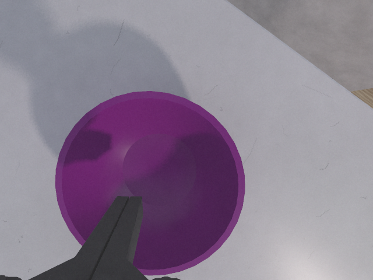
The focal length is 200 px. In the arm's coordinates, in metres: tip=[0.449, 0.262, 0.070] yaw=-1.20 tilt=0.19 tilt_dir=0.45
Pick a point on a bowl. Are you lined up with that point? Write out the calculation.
Bowl: at (157, 168)
Where the gripper would land: (145, 183)
Error right in the image: about 0.007 m
Error up in the image: about 0.009 m
Image right, in the arm's axes = (cos(yaw), sin(yaw)) = (cos(-1.20), sin(-1.20)) = (0.362, -0.932)
Image up, in the arm's axes = (-sin(yaw), cos(yaw)) = (0.932, 0.362)
Move = error right * image right + error up * image up = 0.007 * (0.362, -0.932) + 0.009 * (0.932, 0.362) = (0.011, -0.003) m
Target = tip + move = (0.449, 0.262) + (0.011, -0.003) = (0.460, 0.259) m
Length of the move = sqrt(0.011^2 + (-0.003)^2) = 0.011 m
Lined up (within 0.02 m)? 0.011 < 0.02, so yes
